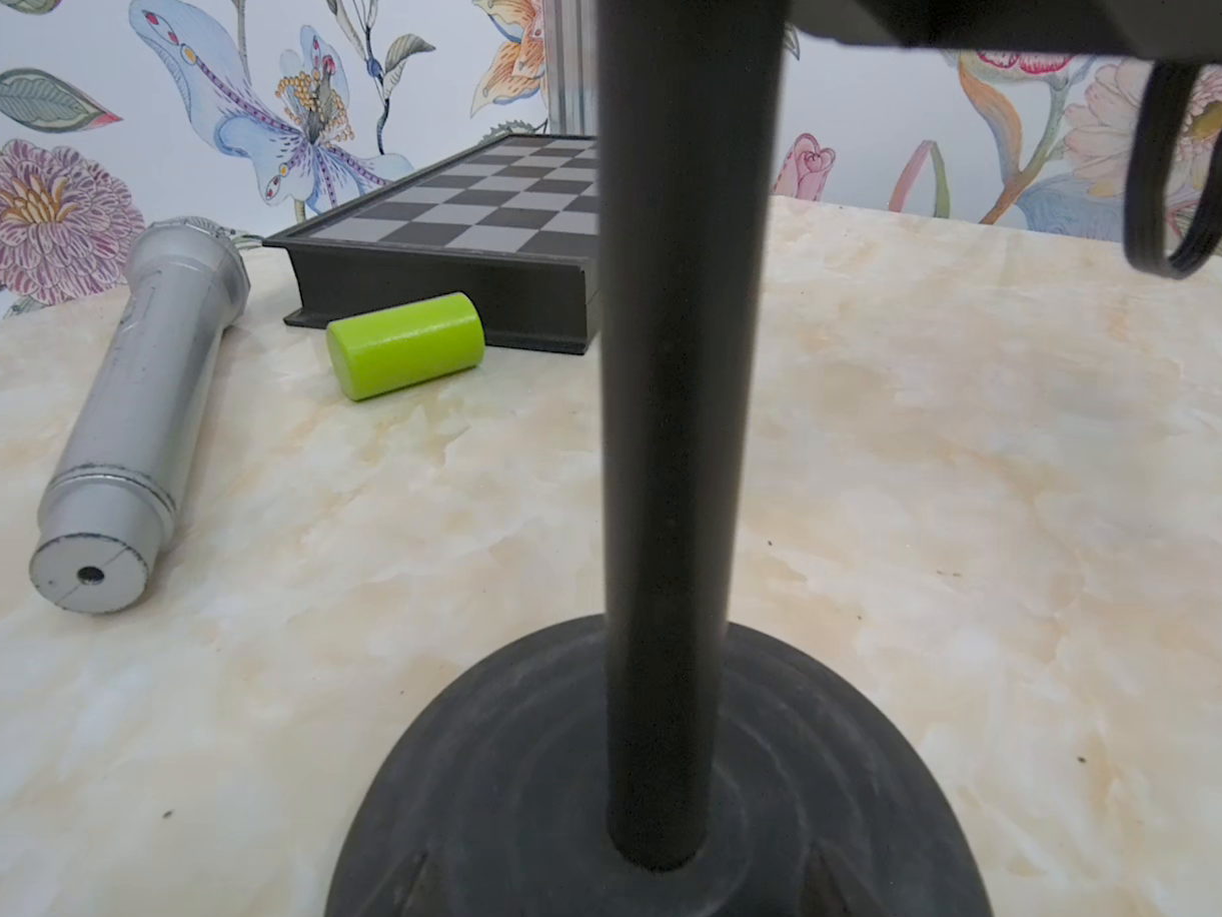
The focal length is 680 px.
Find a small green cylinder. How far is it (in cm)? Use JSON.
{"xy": [395, 347], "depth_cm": 26.8}
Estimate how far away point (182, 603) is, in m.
0.18
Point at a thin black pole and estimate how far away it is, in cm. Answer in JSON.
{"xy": [682, 109], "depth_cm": 4.7}
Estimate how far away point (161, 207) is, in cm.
43.2
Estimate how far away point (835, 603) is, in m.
0.19
